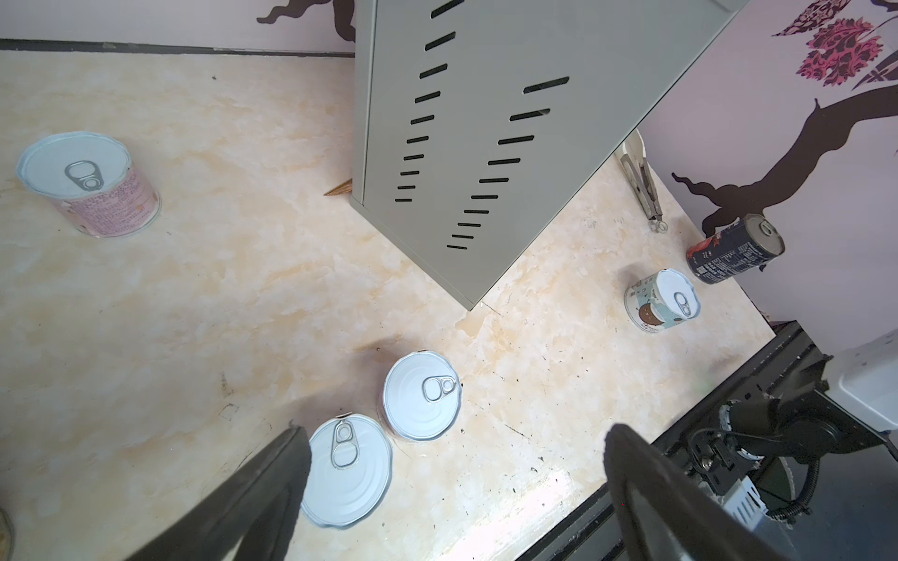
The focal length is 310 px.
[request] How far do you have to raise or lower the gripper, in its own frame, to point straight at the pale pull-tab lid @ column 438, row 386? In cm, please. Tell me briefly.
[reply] The gripper should go 14.0 cm down.
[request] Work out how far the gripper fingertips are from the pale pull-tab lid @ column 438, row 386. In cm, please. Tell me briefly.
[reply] I estimate 21.0 cm.
